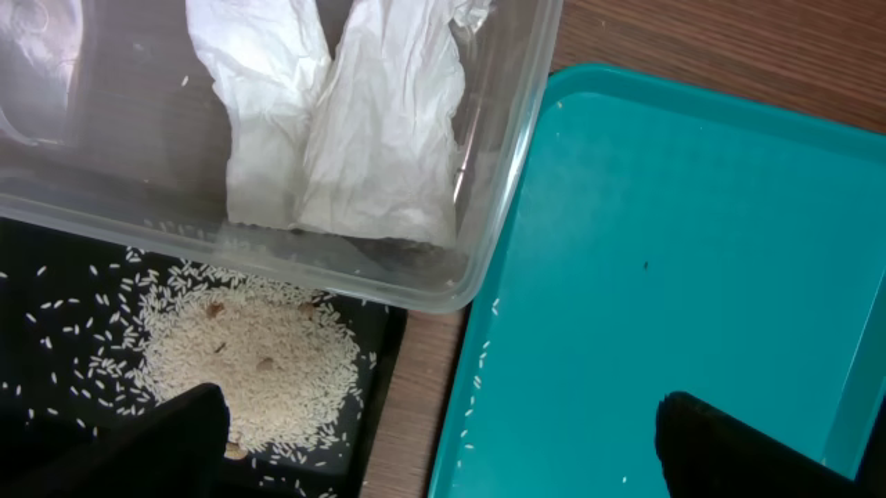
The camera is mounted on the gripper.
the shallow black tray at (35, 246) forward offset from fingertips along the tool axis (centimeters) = 17.9
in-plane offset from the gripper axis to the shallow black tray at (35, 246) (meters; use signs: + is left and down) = (+0.254, +0.048)
